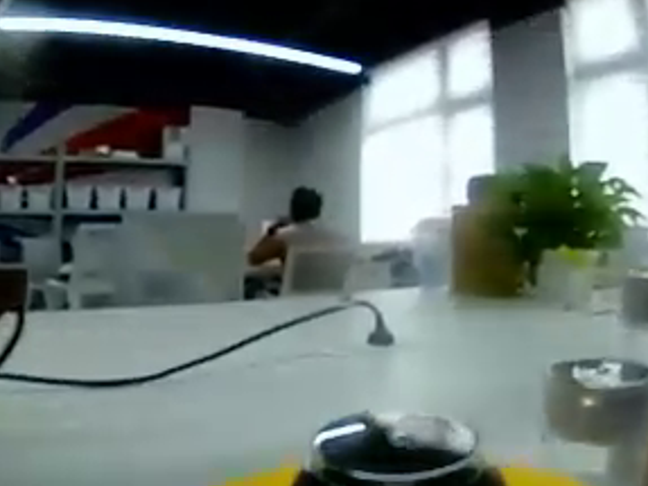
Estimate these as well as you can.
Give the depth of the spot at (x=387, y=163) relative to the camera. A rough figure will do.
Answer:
In camera coordinates, the spot at (x=387, y=163) has a depth of 4.4 metres.
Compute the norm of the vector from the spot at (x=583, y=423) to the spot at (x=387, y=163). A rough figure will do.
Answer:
Between the spot at (x=583, y=423) and the spot at (x=387, y=163), the distance is 4.4 metres.
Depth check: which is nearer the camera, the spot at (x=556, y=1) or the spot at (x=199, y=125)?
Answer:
Looking at the spot at (x=556, y=1) and the spot at (x=199, y=125), what sits nearer the lens is the spot at (x=556, y=1).
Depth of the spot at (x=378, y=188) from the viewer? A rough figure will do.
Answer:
The camera sees the spot at (x=378, y=188) at a depth of 4.5 metres.
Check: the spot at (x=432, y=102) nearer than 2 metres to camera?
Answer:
nope
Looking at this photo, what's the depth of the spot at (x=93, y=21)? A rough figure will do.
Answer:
The image puts the spot at (x=93, y=21) at a depth of 2.9 metres.
